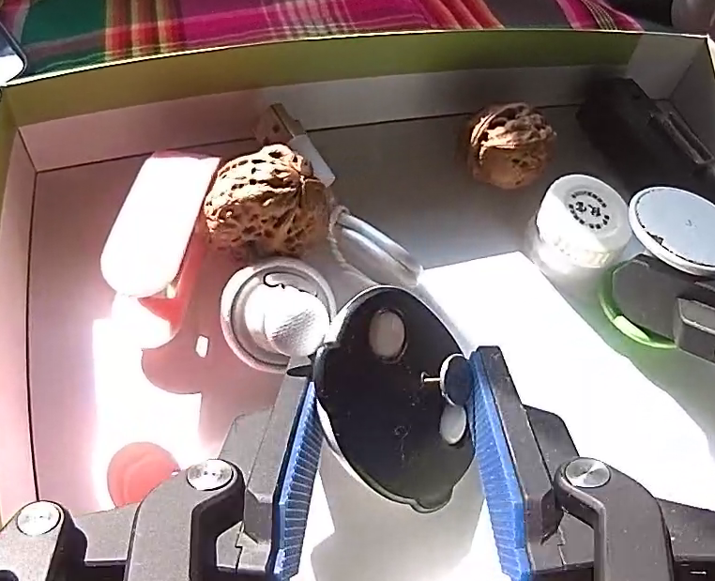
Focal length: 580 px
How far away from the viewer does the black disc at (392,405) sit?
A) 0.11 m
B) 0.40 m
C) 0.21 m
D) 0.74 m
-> A) 0.11 m
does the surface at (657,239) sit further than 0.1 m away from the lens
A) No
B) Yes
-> B) Yes
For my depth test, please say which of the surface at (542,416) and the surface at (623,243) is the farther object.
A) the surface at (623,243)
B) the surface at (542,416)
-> A) the surface at (623,243)
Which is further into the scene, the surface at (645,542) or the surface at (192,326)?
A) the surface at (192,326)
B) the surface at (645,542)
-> A) the surface at (192,326)
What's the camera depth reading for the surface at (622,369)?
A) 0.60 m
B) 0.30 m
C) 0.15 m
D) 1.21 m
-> C) 0.15 m
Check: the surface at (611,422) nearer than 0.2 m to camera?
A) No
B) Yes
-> B) Yes
